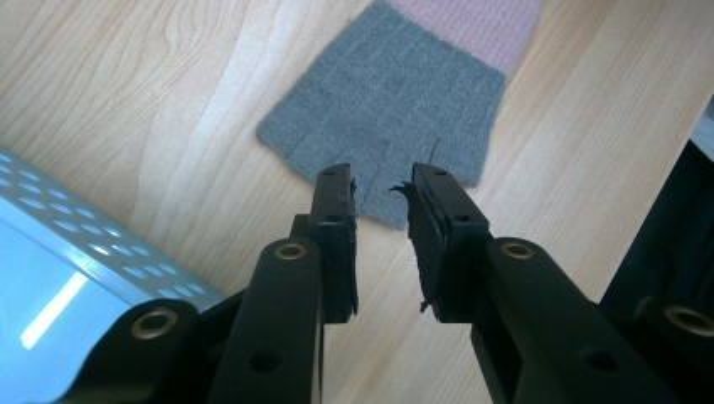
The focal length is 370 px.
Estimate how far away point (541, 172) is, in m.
0.208
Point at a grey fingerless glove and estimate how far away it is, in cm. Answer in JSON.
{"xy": [389, 101], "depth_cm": 19.8}
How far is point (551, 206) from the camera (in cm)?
20.6
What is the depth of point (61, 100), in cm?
18.8
